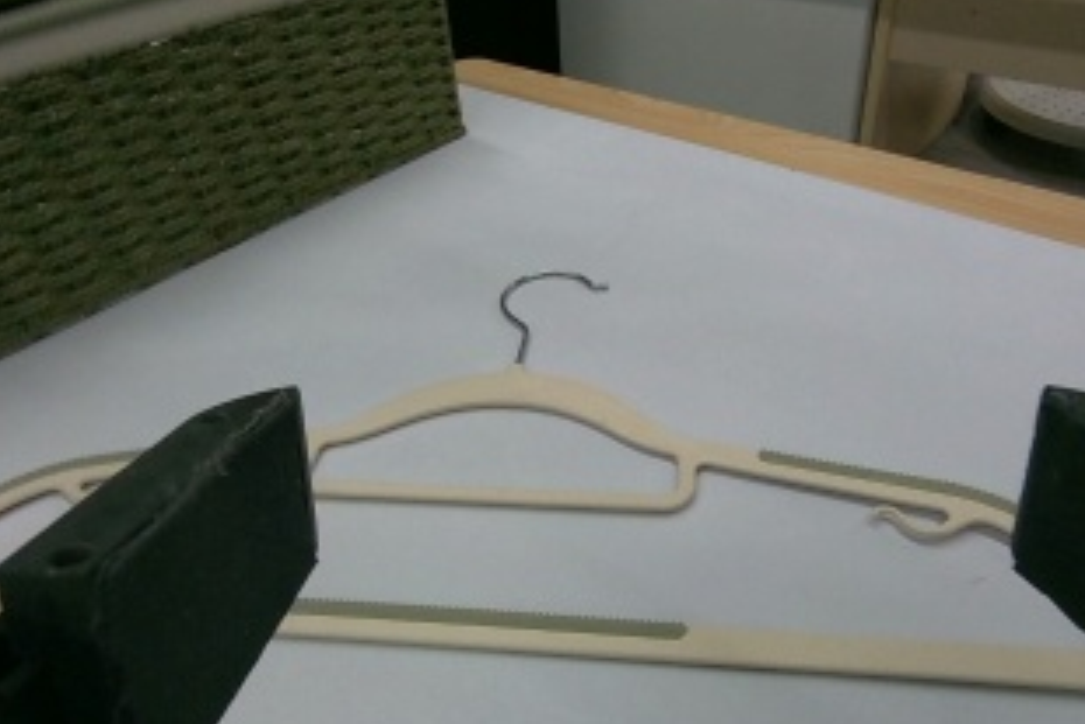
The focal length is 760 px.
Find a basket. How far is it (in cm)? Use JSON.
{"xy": [68, 183], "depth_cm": 36.1}
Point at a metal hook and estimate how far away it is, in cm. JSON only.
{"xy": [547, 274], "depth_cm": 39.0}
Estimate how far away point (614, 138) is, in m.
0.515
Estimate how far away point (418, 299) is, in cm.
38.3
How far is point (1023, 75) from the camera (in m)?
1.287
